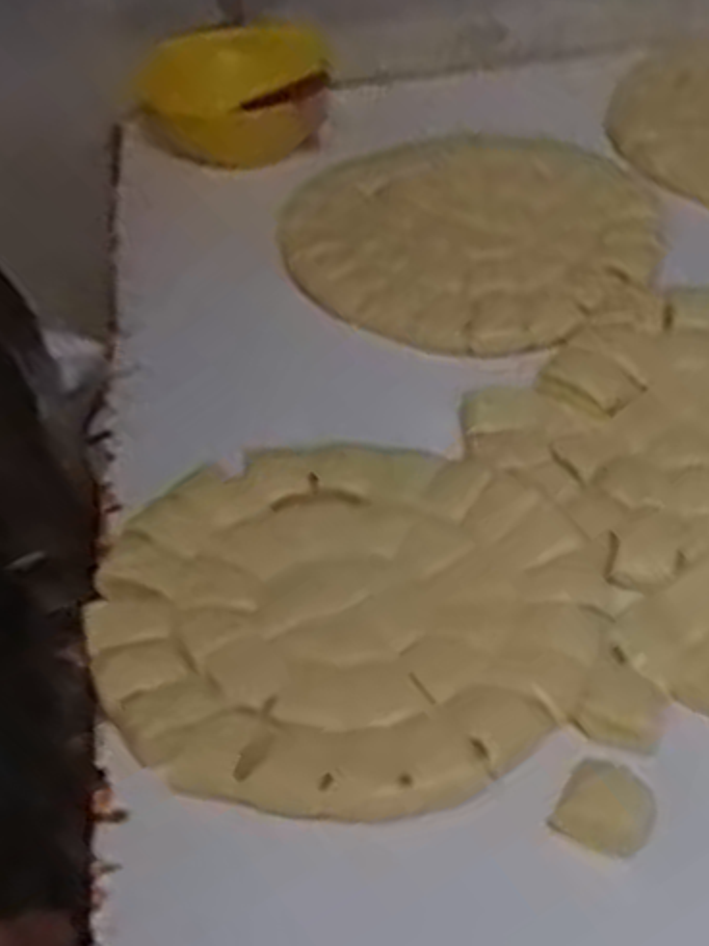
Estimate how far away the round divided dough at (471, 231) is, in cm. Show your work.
Edge pixels: (277, 245), (665, 245)
Actual size ≈ 29.5 cm
Size in pixels = 665 − 277 = 388 px
Focal length ≈ 1520 px
Distance from the camera = focal length × actual size ÷ size in pixels = 1520 × 29.5 ÷ 388 = 115.6 cm
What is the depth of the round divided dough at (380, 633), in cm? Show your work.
Edge pixels: (87, 633), (605, 633)
Actual size ≈ 30.4 cm
Size in pixels = 605 − 87 = 518 px
Distance from the camera = focal length × actual size ÷ size in pixels = 1520 × 30.4 ÷ 518 = 89.2 cm
